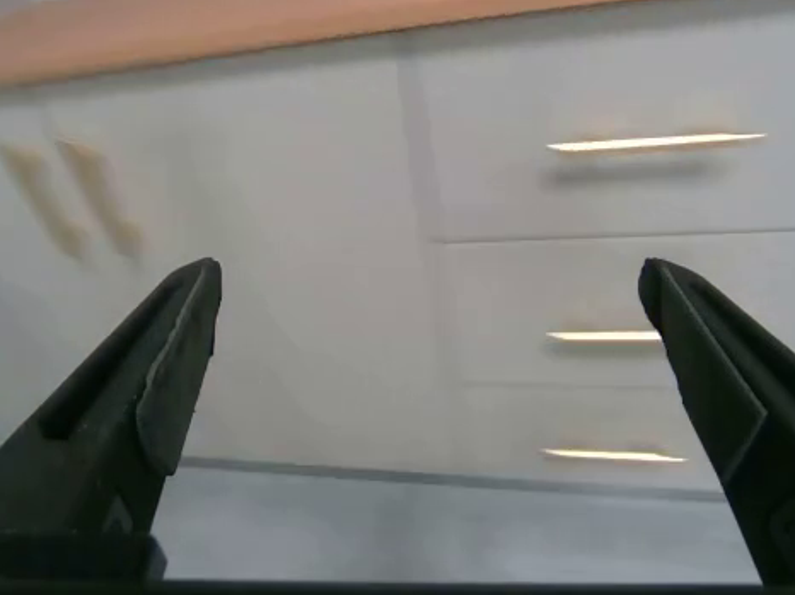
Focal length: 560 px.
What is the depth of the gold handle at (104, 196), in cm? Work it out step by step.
Physical span ≈ 14.3 cm
Opposite edges: (76, 142), (134, 253)
Span in pixels = √((134 − 76)² + (253 − 142)²) = 125 px
Distance from the camera = focal length × physical span / span in pixels = 560 × 14.3 / 125 = 64.1 cm
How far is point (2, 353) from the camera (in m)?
0.881
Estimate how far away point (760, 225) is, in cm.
53.9
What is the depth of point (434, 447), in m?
0.846
